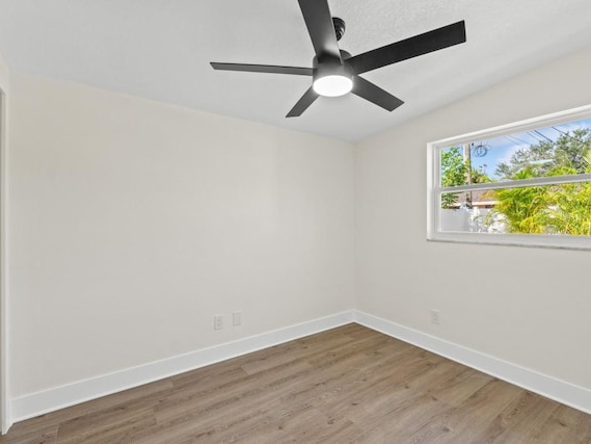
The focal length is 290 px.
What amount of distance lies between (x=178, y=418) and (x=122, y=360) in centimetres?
70

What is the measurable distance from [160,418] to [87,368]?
0.69m

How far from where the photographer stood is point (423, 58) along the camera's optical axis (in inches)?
78.4

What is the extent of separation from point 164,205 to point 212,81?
1.05 m

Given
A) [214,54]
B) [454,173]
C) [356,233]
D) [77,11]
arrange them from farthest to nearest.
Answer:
1. [356,233]
2. [454,173]
3. [214,54]
4. [77,11]

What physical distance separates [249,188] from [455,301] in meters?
2.21

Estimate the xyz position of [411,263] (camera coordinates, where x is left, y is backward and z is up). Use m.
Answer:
(-1.23, -3.04, -0.44)

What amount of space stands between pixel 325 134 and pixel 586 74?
2.19 metres

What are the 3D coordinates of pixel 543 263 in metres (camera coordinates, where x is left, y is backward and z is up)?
(-1.86, -2.11, -0.31)

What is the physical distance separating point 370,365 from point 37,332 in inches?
98.4

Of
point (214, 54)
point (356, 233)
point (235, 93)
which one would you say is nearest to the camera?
point (214, 54)

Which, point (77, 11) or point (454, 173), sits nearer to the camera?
point (77, 11)

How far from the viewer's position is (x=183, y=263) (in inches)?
101

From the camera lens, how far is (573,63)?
1.96 meters

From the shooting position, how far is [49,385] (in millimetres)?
2091

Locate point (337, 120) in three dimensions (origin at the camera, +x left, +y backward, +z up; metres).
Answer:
(-0.43, -2.97, 1.03)

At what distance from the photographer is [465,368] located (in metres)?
2.46

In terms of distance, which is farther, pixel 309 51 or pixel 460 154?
pixel 460 154

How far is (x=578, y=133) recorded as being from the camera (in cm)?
206

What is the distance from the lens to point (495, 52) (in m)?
1.96

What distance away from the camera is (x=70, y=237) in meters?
2.16

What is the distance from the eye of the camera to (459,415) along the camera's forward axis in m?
1.90

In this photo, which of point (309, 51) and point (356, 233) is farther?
point (356, 233)
